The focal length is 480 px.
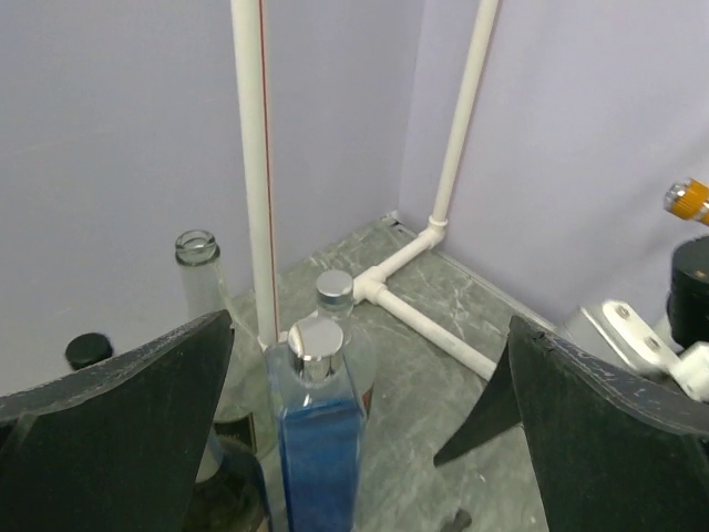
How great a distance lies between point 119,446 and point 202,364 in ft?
0.126

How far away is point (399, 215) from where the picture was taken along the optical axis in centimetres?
93.1

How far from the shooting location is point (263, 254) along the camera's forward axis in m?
0.496

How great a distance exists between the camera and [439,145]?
785mm

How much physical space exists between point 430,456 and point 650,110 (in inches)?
18.82

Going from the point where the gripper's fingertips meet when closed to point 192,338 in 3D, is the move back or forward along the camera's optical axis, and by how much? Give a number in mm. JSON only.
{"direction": "back", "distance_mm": 25}

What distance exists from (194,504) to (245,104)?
0.292m

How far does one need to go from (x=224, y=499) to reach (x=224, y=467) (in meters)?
0.024

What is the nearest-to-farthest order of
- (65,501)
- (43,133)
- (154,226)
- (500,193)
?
(65,501) < (43,133) < (154,226) < (500,193)

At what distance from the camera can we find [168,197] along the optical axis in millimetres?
573

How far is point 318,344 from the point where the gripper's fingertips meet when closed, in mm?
141

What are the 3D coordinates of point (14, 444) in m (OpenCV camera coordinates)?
(-0.046, 0.024, 0.067)

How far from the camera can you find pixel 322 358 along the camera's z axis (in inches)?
11.20

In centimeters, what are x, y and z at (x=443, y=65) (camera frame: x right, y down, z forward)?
(13.5, -30.0, 71.0)

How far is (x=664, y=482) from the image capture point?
0.062m

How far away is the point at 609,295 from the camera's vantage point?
666 millimetres

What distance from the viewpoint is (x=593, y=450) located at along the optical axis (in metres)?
0.084

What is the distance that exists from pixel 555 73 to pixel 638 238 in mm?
240

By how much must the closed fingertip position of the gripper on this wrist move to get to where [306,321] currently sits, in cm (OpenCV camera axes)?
(-3.3, 1.5, 14.4)

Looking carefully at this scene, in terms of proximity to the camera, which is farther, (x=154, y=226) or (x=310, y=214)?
(x=310, y=214)

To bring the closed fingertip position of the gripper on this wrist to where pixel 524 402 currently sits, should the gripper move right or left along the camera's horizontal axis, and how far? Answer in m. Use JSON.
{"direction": "right", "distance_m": 0.042}

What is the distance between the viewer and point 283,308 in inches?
28.35

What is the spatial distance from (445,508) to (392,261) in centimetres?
37.8

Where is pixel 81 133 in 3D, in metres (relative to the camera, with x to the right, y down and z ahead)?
(-0.257, -0.125, 0.469)

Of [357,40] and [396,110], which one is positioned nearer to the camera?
[357,40]

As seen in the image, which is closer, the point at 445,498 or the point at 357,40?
the point at 445,498

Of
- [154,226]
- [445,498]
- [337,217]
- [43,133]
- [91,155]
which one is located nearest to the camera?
[43,133]
